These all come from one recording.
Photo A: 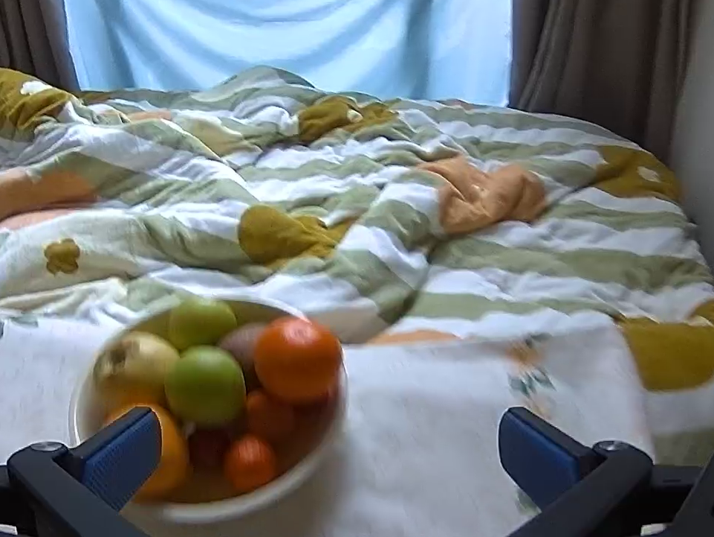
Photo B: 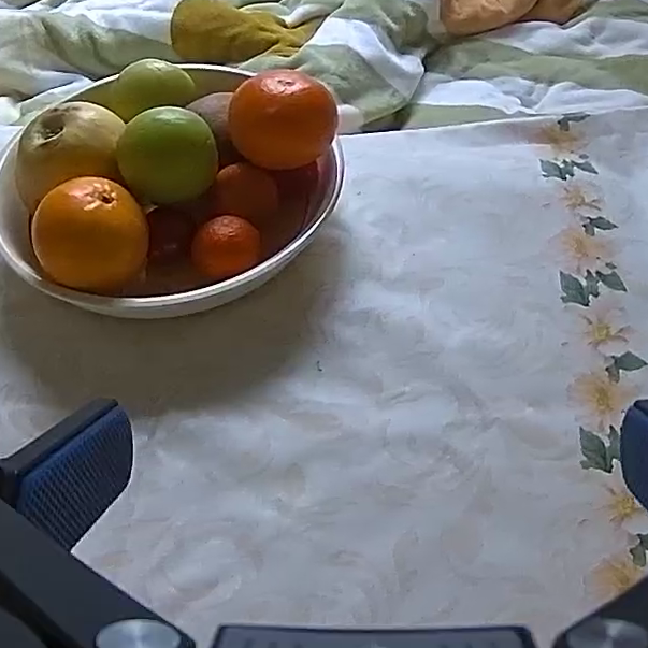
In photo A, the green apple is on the left.
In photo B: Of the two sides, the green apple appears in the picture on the left.
